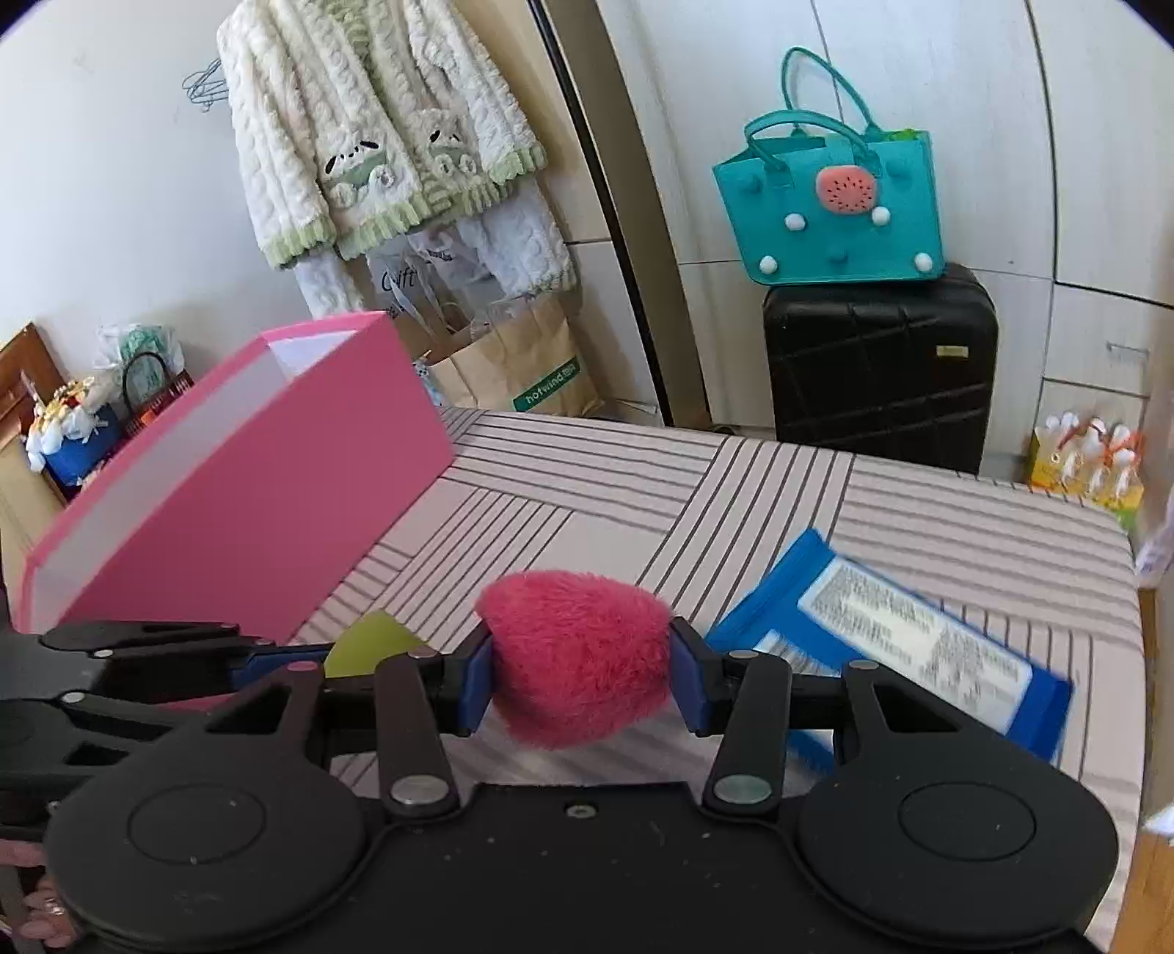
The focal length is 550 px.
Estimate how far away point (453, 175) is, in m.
0.863
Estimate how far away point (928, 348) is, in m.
0.597
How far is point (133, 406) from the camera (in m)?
0.947
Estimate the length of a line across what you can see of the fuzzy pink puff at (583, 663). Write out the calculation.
Physical size ≈ 4.7 cm
Endpoints: (564, 571), (599, 740)
Size in pixels = √((599 - 564)² + (740 - 571)²) = 173 px
